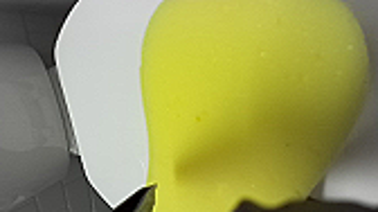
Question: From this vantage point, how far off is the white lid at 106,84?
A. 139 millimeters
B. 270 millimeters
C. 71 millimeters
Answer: B. 270 millimeters

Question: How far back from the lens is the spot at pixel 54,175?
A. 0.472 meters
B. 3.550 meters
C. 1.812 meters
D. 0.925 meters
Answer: A. 0.472 meters

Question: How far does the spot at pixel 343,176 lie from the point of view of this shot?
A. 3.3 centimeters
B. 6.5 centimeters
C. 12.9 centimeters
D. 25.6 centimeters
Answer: C. 12.9 centimeters

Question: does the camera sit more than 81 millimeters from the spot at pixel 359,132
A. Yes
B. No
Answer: A. Yes

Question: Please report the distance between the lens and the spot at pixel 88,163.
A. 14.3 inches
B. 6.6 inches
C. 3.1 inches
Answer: A. 14.3 inches

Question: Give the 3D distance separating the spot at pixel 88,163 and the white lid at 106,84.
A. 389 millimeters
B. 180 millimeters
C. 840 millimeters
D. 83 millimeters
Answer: B. 180 millimeters

